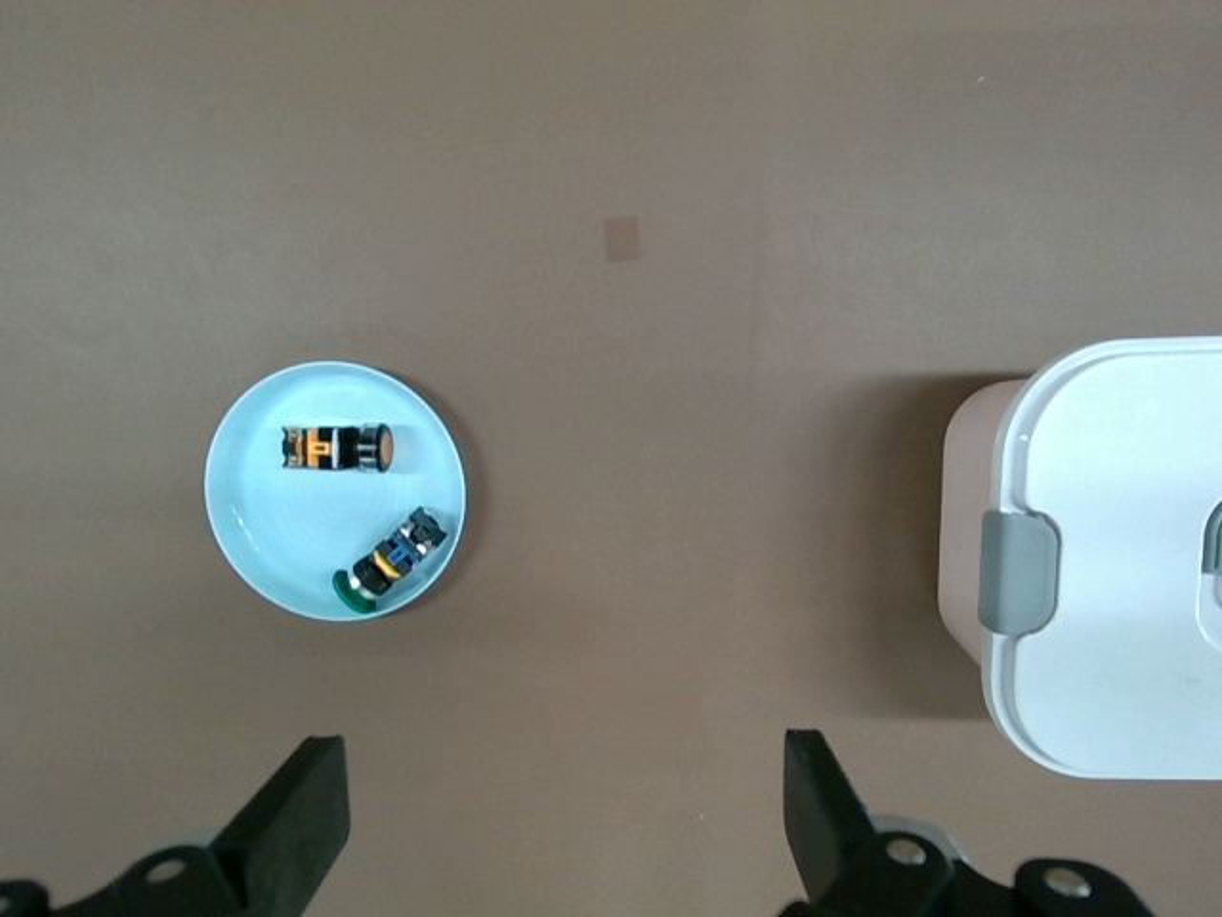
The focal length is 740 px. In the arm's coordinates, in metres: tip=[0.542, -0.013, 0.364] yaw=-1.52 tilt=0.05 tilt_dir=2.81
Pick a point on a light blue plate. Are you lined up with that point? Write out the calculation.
Light blue plate: at (291, 526)
Where the gripper would land: (613, 482)
Gap right in the image ≈ -0.238 m
Gap up in the image ≈ -0.029 m
Image right, in the arm's axes = (cos(yaw), sin(yaw)) = (cos(-1.52), sin(-1.52)) = (0.051, -0.999)
Image up, in the arm's axes = (-sin(yaw), cos(yaw)) = (0.999, 0.051)
Move = gap right × image right + gap up × image up = -0.238 × (0.051, -0.999) + (-0.029) × (0.999, 0.051) = (-0.041, 0.236) m
New position = tip + move = (0.542, -0.013) + (-0.041, 0.236) = (0.501, 0.223) m
Length of the move = √((-0.041)² + 0.236²) = 0.240 m
Lined up (within 0.02 m)? 0.240 ≥ 0.02, so no
